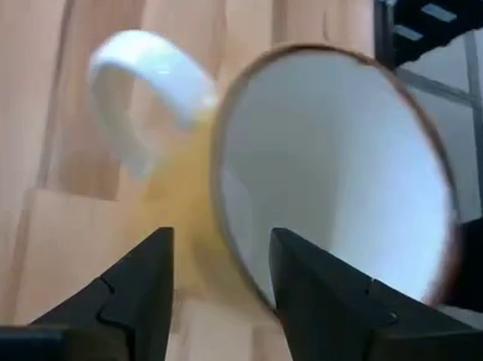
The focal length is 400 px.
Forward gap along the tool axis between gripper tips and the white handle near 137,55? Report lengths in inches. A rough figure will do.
1 in
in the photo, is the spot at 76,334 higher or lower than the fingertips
lower
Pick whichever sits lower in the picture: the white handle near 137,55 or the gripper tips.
the gripper tips
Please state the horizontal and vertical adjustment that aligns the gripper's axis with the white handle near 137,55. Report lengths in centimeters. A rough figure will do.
3 cm left; 5 cm up
